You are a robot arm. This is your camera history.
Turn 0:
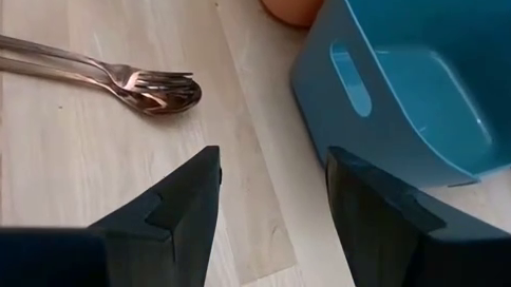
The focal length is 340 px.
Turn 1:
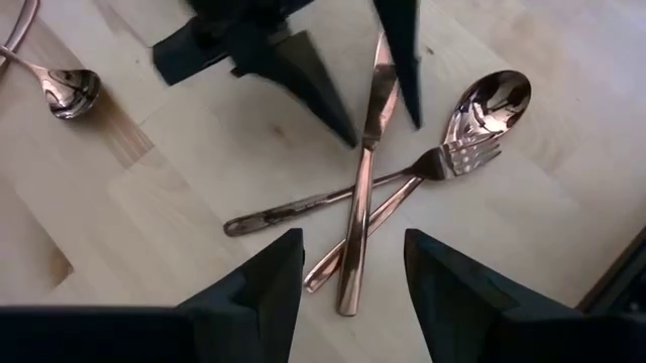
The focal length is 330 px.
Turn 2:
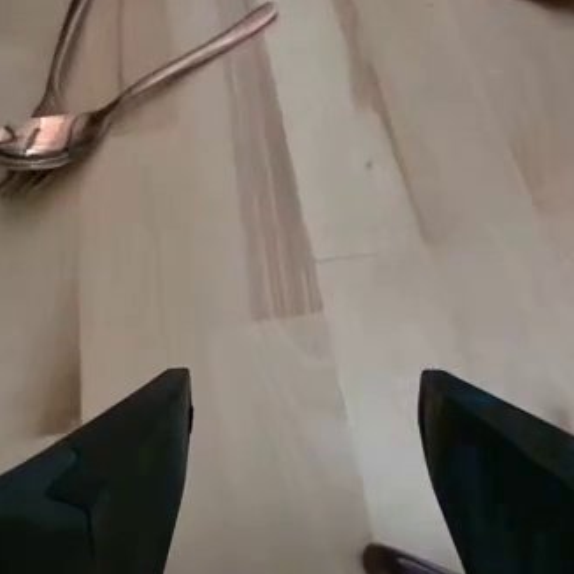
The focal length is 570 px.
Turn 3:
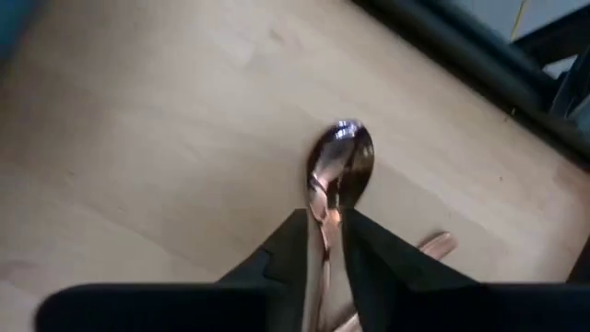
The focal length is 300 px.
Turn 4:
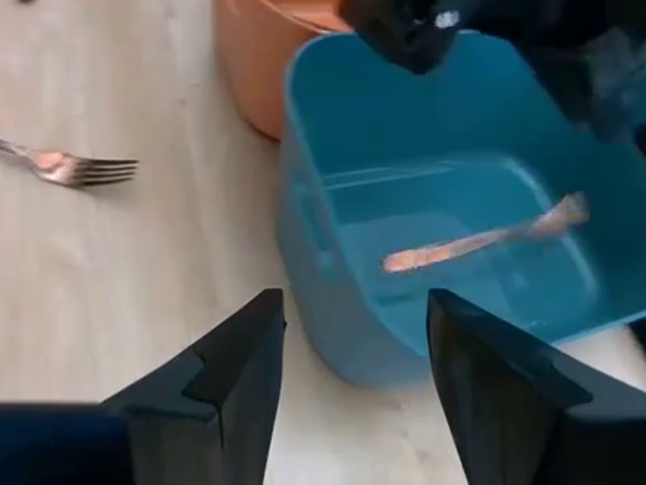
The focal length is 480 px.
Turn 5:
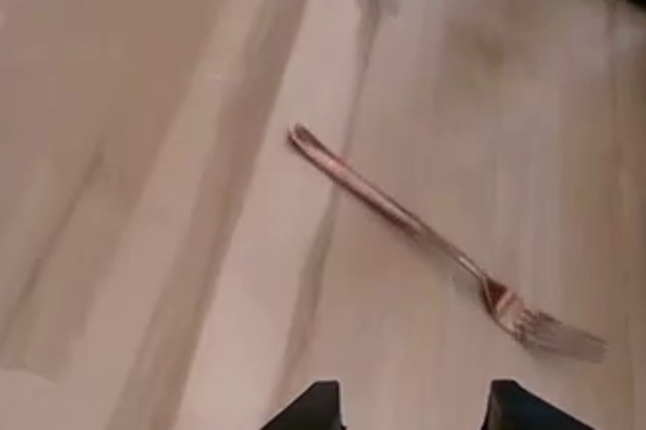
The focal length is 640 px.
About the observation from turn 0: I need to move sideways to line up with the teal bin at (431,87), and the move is 21.1 cm right.
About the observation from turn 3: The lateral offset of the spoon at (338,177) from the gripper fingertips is 1.1 cm right.
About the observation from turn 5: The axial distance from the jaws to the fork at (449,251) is 23.9 cm.
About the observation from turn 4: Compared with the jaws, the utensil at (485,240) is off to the right.
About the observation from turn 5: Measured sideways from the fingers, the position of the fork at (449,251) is 4.2 cm right.
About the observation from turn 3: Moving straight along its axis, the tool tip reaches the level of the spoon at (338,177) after 4.2 cm.
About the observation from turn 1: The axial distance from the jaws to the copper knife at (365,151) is 13.0 cm.
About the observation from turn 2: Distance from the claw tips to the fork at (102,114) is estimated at 19.6 cm.
